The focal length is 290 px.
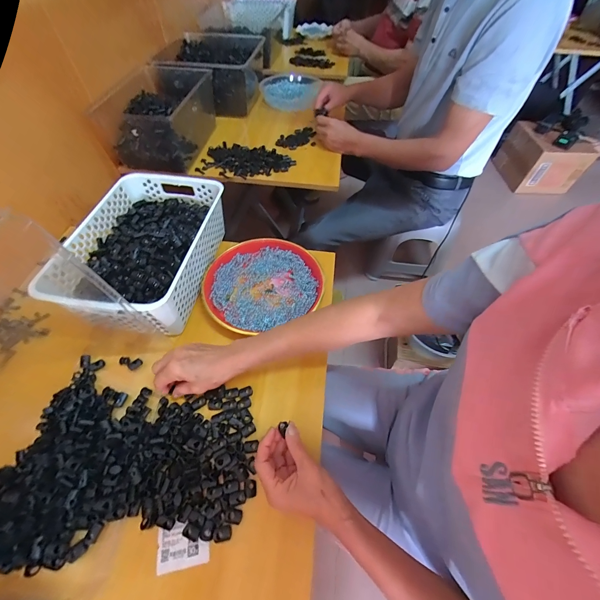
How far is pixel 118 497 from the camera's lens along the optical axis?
0.352m

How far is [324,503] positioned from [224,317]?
0.311m

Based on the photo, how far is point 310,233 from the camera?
0.856 m

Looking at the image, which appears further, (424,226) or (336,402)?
(424,226)

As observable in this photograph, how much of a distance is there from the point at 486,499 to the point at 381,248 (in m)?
0.874

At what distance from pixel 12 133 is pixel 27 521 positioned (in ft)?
2.825

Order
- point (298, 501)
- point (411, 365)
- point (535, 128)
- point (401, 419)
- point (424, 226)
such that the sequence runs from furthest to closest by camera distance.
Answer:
point (535, 128), point (424, 226), point (411, 365), point (401, 419), point (298, 501)

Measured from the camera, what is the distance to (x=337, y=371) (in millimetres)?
499

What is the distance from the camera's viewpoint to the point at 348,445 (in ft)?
1.696

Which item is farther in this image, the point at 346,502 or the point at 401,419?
the point at 401,419

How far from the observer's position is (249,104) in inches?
38.01

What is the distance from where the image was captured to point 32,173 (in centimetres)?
76.5

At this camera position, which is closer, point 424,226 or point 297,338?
point 297,338

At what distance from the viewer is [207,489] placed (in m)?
0.368

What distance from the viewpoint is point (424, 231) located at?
982mm

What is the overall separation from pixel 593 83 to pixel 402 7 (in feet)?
5.045

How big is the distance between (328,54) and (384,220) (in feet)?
3.182

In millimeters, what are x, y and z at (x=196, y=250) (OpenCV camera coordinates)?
(-176, -85, 486)

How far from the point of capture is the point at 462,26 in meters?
0.652

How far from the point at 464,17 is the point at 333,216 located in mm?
519

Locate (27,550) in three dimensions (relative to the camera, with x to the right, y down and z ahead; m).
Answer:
(-0.303, 0.279, 0.320)

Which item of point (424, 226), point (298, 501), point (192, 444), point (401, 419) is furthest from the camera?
point (424, 226)

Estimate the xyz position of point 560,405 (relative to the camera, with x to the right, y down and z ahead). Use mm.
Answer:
(162, 66, 178)
